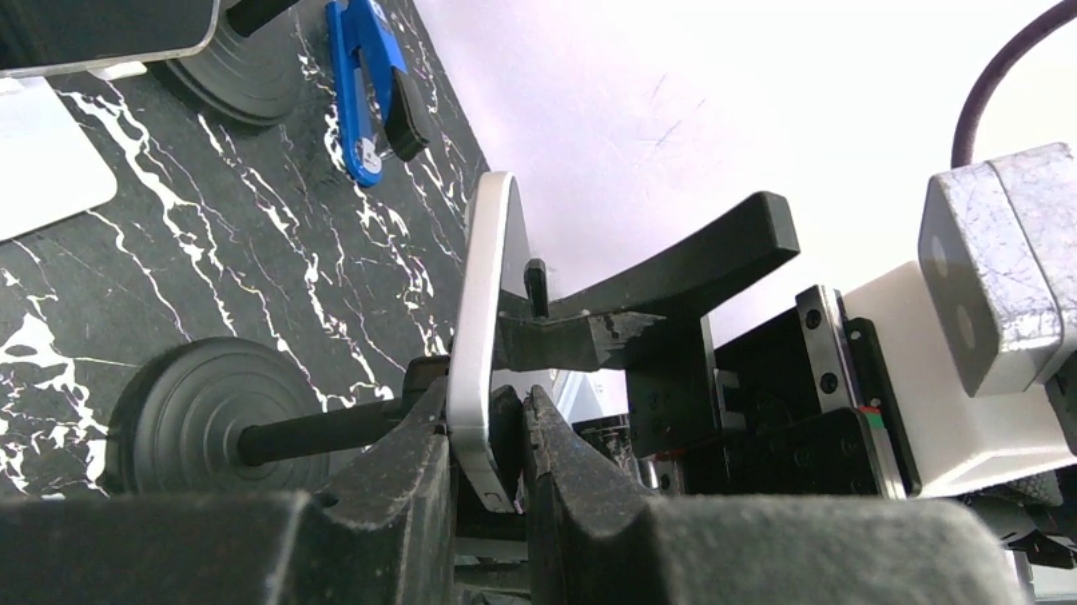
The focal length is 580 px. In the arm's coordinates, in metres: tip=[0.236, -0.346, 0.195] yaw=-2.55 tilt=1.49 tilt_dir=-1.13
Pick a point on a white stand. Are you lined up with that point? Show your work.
White stand: pixel (28, 174)
Spot straight below the gripper: (92, 484)
Gap right in the image ~ -0.067 m
Gap up in the image ~ 0.109 m
Image right, in the arm's axes = (cos(yaw), sin(yaw)) = (cos(-2.55), sin(-2.55)) = (-0.830, -0.558)
Image up, in the arm's axes = (-sin(yaw), cos(yaw)) = (0.558, -0.830)
Move = gap right * image right + gap up * image up = -0.067 * (-0.830, -0.558) + 0.109 * (0.558, -0.830) = (0.116, -0.053) m
New position = tip + move = (0.236, -0.346) + (0.116, -0.053) = (0.352, -0.399) m
Length of the move = sqrt(0.116**2 + (-0.053)**2) = 0.128 m
Lined up (within 0.02 m)? 0.128 >= 0.02, so no
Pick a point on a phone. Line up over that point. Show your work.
Phone: pixel (12, 39)
Spot straight below the gripper: (92, 484)
Gap right in the image ~ -0.099 m
Gap up in the image ~ 0.107 m
Image right, in the arm's axes = (cos(yaw), sin(yaw)) = (cos(-2.55), sin(-2.55)) = (-0.830, -0.558)
Image up, in the arm's axes = (-sin(yaw), cos(yaw)) = (0.558, -0.830)
Move = gap right * image right + gap up * image up = -0.099 * (-0.830, -0.558) + 0.107 * (0.558, -0.830) = (0.142, -0.034) m
New position = tip + move = (0.236, -0.346) + (0.142, -0.034) = (0.378, -0.380) m
Length of the move = sqrt(0.142**2 + (-0.034)**2) = 0.146 m
Already lined up (within 0.02 m)? 0.146 >= 0.02, so no
